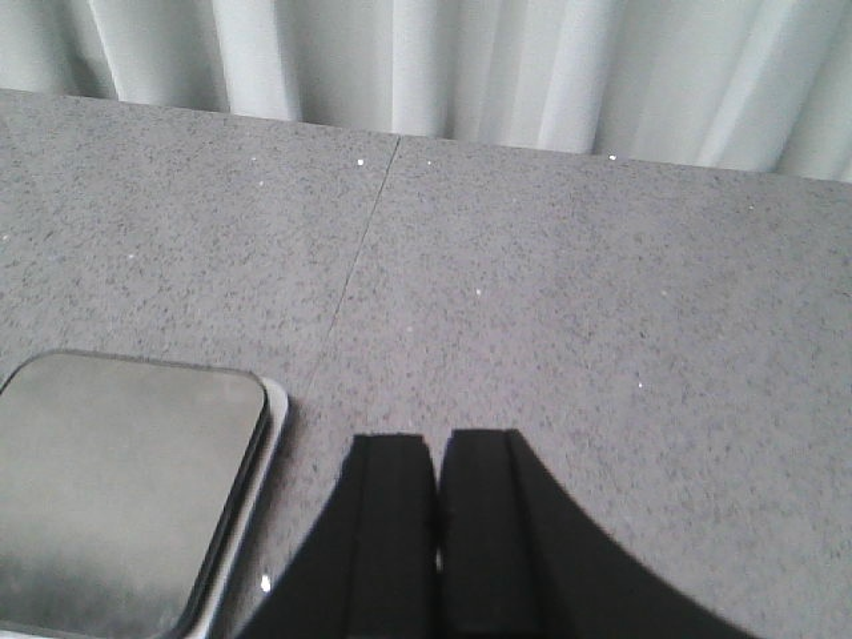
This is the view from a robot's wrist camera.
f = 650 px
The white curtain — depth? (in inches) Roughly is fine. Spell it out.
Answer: twenty-one inches
